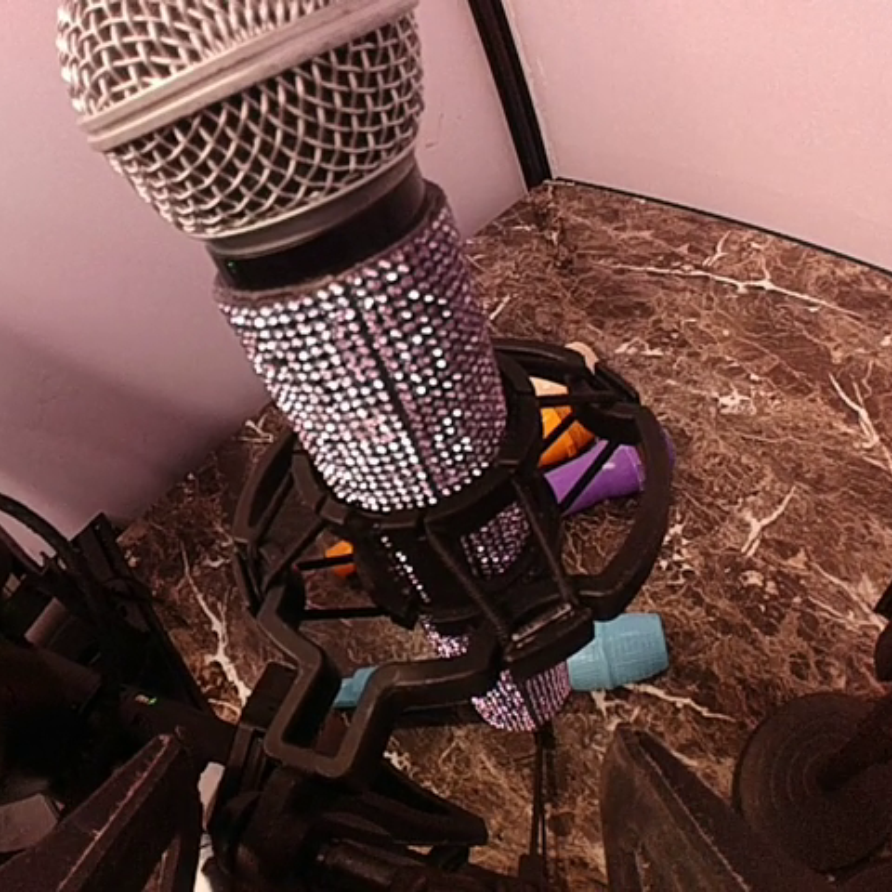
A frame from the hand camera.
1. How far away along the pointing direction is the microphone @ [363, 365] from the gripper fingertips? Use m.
0.027 m
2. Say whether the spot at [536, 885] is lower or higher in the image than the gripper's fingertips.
lower
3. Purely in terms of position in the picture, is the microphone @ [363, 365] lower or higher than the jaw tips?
higher
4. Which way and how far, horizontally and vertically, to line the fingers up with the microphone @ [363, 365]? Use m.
left by 0.006 m; up by 0.058 m
